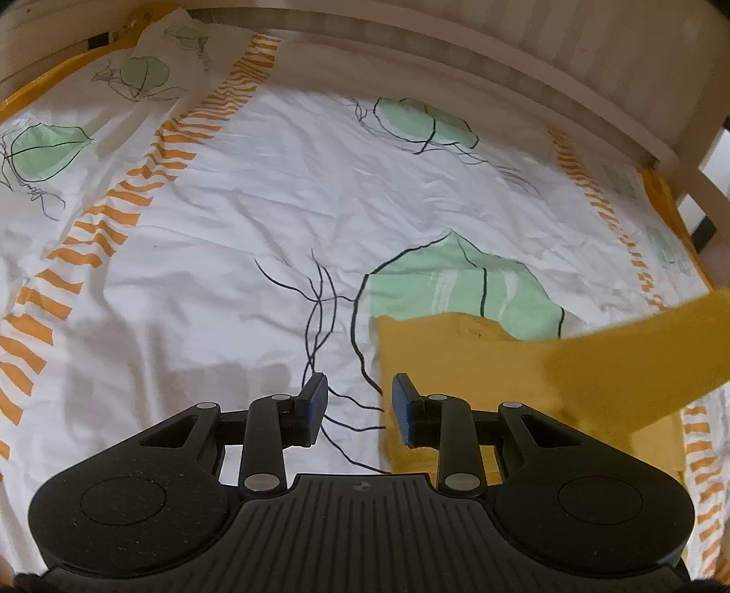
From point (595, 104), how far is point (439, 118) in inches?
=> 24.4 in
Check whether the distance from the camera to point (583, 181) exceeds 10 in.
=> yes
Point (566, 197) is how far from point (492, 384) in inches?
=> 20.0 in
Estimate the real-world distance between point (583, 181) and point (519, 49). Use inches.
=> 18.1 in
